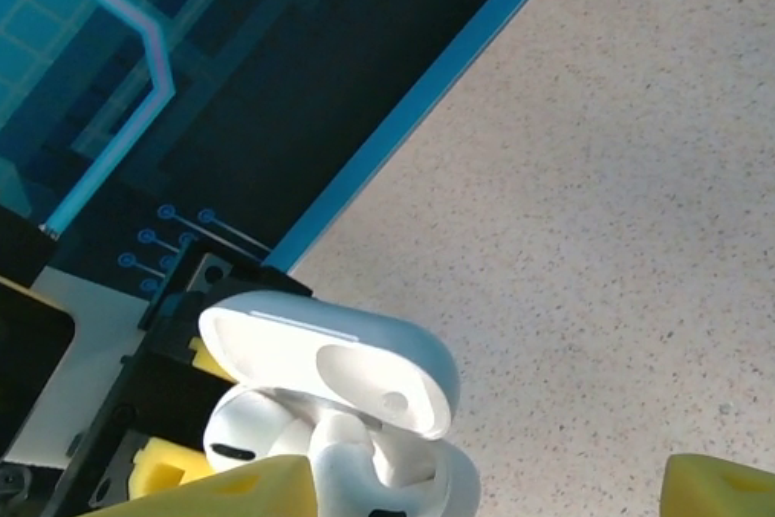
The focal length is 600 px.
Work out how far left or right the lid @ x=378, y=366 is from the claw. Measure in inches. left by 0.8
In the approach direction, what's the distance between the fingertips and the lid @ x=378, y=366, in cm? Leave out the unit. 2.1
